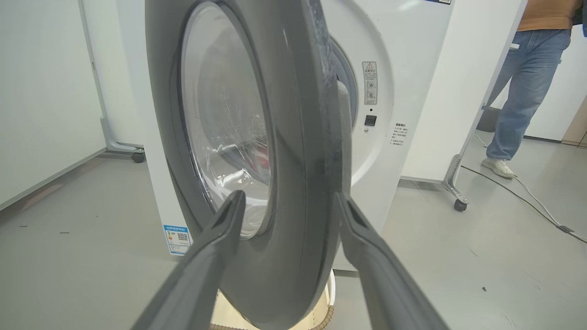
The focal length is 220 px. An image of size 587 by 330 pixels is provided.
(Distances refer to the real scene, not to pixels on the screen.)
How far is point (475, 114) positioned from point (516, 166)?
1242 millimetres

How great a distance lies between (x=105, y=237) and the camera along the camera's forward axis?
725 millimetres

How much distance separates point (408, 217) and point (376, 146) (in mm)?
662

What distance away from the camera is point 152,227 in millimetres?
786

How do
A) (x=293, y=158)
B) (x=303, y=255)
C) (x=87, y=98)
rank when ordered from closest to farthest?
(x=293, y=158) < (x=303, y=255) < (x=87, y=98)

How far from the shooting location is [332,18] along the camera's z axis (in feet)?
1.256

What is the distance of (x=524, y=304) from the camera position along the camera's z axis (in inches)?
25.14

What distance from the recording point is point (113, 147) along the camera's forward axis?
3.826ft

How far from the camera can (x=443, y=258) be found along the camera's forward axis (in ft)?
2.591

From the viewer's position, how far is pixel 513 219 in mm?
1055

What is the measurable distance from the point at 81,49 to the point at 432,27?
1297 mm

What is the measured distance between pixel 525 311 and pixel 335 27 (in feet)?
3.035

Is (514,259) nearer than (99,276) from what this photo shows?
No

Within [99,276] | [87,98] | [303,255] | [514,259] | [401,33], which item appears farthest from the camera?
[87,98]

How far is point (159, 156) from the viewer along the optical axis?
1.650 ft

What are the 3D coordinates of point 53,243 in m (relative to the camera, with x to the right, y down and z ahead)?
(-0.757, 0.205, 0.677)

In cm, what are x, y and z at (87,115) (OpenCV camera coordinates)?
(-95.2, -29.2, 100.6)

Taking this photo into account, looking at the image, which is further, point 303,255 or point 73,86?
point 73,86

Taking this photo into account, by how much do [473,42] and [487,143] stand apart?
1.927m

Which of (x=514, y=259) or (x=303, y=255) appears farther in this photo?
(x=514, y=259)

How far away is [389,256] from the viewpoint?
0.071 meters

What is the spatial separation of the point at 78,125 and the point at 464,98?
1.732 meters

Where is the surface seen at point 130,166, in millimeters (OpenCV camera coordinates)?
(-855, -62, 1164)
